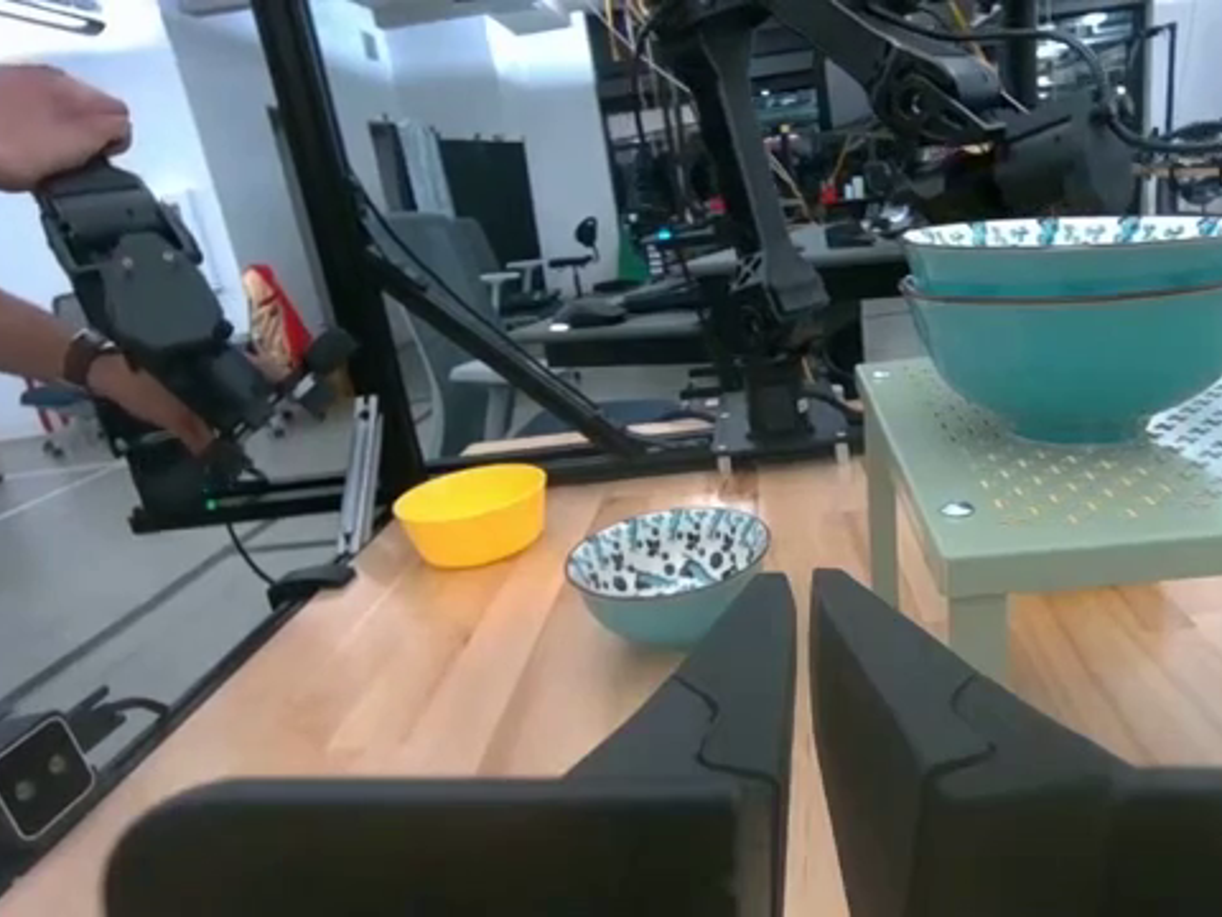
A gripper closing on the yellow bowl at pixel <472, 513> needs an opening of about 10 cm.
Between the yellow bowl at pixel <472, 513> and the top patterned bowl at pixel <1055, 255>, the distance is 48 cm.
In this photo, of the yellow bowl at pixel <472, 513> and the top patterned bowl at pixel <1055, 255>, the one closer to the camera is the top patterned bowl.
